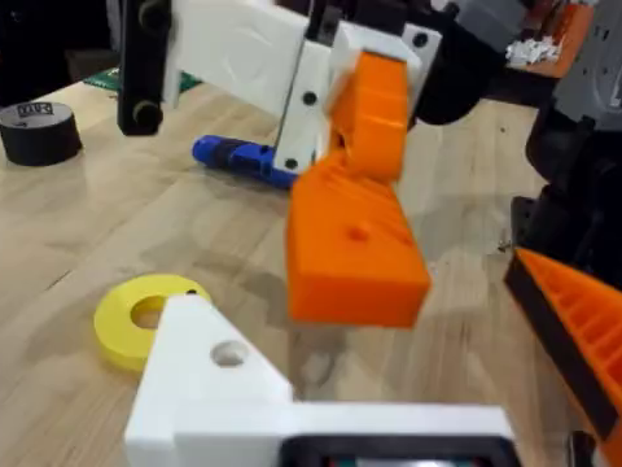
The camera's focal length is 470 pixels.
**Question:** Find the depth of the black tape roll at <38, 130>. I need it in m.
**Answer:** 0.527 m.

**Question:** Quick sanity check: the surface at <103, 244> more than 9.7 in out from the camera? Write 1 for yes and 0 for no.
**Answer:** 1

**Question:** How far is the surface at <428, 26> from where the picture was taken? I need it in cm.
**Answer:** 24.9 cm.

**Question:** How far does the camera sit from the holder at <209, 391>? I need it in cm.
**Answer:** 11.9 cm.

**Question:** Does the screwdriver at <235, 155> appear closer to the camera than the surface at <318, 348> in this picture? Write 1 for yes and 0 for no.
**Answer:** 0

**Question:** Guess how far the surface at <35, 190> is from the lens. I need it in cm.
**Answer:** 50.8 cm.

